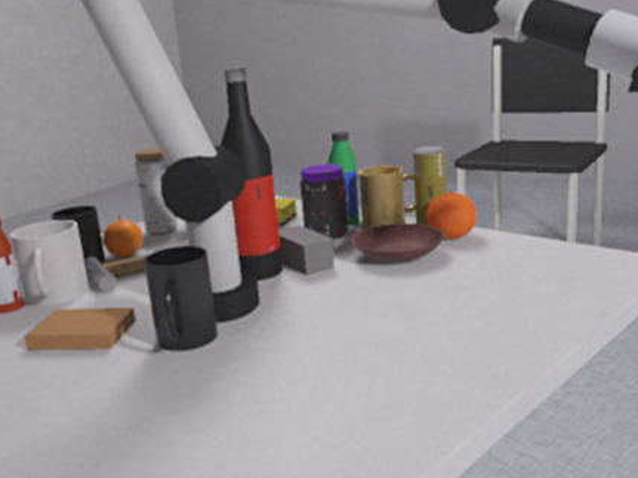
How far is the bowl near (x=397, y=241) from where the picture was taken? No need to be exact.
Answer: 1.11 metres
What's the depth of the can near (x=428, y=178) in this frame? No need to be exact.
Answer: 1.15 metres
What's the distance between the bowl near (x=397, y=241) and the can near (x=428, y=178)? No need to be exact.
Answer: 0.13 metres
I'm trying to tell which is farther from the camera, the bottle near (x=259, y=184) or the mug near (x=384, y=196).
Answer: the mug
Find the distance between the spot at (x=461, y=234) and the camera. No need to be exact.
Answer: 1.10 metres
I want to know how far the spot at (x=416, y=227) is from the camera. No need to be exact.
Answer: 1.11 metres
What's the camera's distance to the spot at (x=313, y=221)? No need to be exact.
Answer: 1.16 metres
